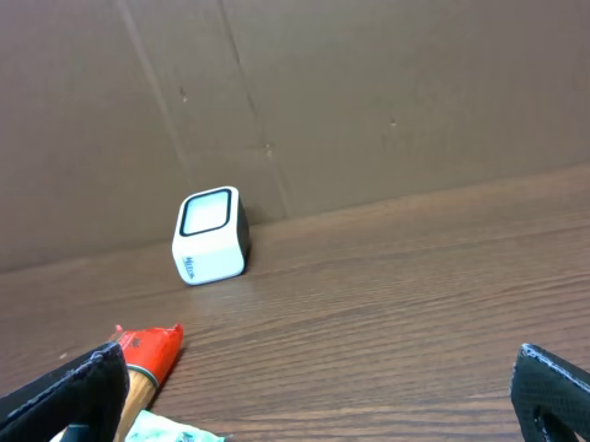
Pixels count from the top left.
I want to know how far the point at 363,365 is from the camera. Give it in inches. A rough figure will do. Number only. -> 13
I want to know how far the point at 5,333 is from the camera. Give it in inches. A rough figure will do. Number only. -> 23
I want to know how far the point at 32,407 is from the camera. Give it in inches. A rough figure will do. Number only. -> 3
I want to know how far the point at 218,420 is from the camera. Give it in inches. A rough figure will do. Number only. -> 13
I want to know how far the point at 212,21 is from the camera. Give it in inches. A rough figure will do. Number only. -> 22
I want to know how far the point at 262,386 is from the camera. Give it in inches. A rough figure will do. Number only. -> 14
